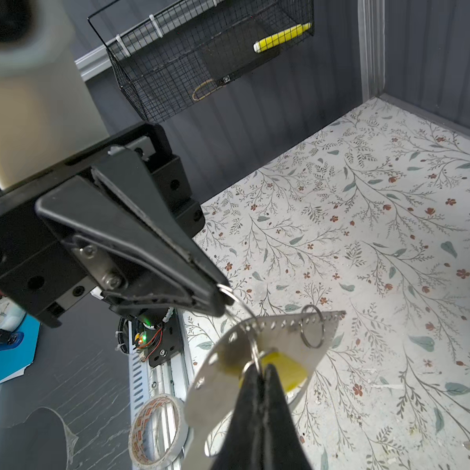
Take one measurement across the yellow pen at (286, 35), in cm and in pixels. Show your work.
Physical span ≈ 12.1 cm
Opposite edges: (254, 49), (311, 25)
Span in pixels = √((311 − 254)² + (49 − 25)²) = 62 px
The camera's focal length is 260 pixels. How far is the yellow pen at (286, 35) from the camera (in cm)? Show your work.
Depth = focal length × physical span ÷ span in pixels = 260 × 12.1 ÷ 62 = 50.7 cm
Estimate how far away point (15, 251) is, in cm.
10.6
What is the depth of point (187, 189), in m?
0.170
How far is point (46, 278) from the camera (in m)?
0.122
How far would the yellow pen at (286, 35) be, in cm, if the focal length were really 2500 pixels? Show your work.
Depth = focal length × physical span ÷ span in pixels = 2500 × 12.1 ÷ 62 = 487.9 cm
